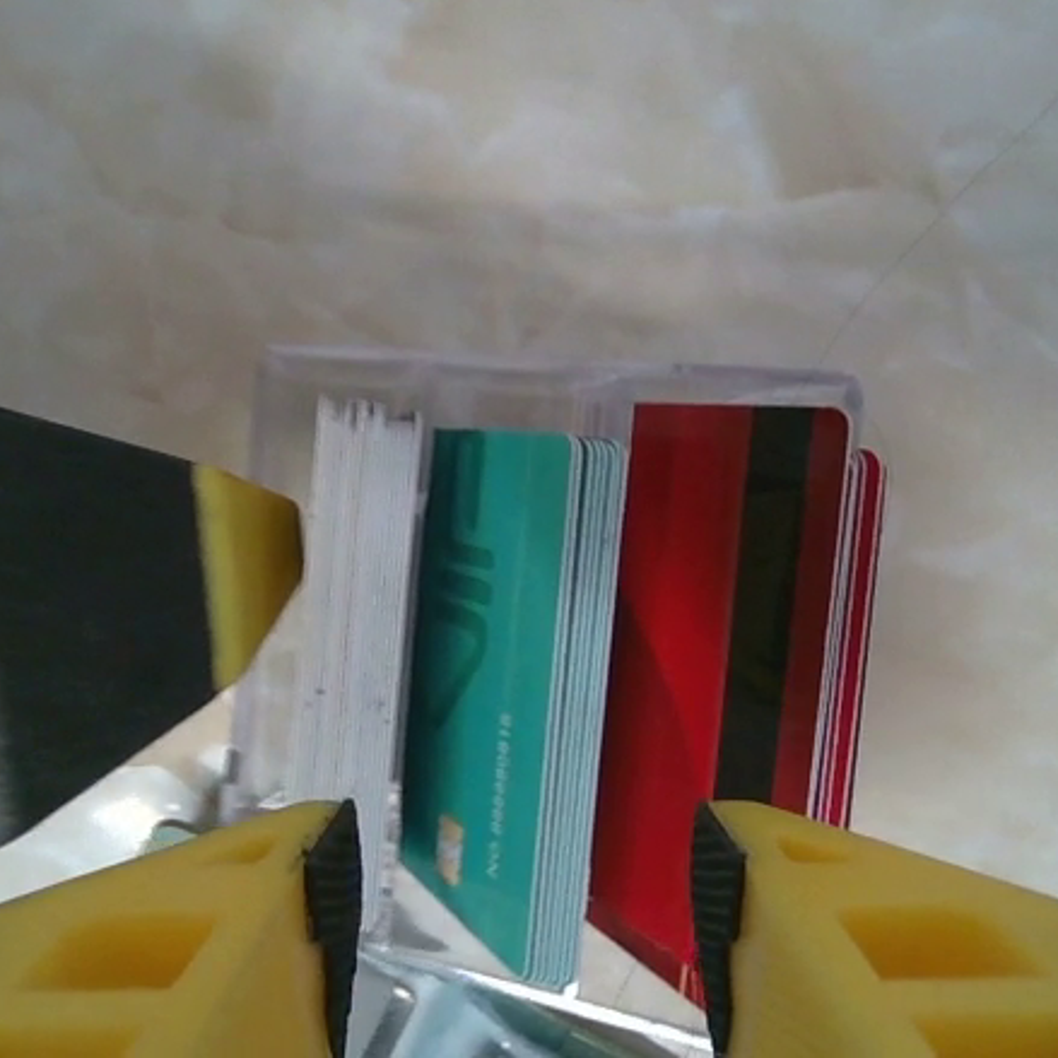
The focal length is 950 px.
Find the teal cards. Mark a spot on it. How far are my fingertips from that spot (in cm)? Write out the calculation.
Where the fingertips would meet: at (527, 848), depth: about 9.3 cm
Teal cards: at (507, 673), depth: about 14.9 cm
Forward = object depth - fingertip depth = 14.9 - 9.3 = 5.6 cm
Right of the fingertips: about -0.3 cm
Down from the fingertips: about -0.6 cm
Straight-line distance = sqrt(forward^2 + right^2 + down^2) = sqrt(5.6^2 + (-0.3)^2 + (-0.6)^2) = 5.6 cm
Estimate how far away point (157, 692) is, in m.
0.14
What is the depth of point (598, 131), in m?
0.20
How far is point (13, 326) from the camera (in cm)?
22.5
